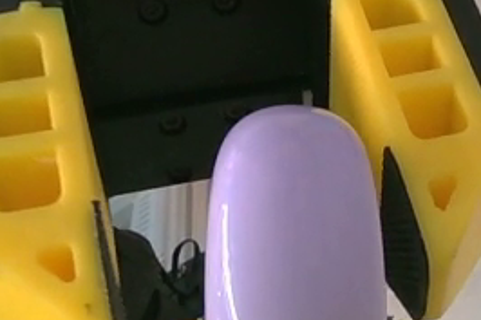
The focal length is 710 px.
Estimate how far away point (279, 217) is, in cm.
7.6
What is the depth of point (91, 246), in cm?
10.0
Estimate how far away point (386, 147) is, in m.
0.11
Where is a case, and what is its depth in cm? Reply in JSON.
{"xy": [292, 291], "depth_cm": 7.2}
